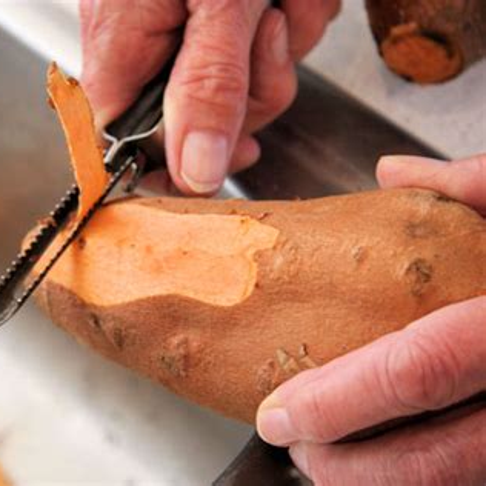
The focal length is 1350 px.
> i need the depth for the peeled strip on potato @ (79, 137)
377 mm
> Estimate depth: the serrated blade @ (36, 249).
397 mm
> How far back from the lens is the metal peeler handle?
425 mm
> What distance is there between the metal peeler handle @ (137, 122) and the spot at pixel (419, 59)?
122 mm
> Estimate the distance from the camera to the vegetable peeler.
402 mm
> Quick one: depth of the spot at pixel (114, 29)?
449 mm
